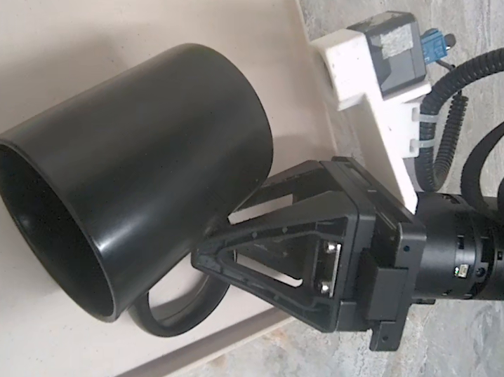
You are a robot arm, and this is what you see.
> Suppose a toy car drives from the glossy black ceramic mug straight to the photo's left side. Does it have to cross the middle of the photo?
No
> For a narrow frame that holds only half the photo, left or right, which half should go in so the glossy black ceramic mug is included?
Left
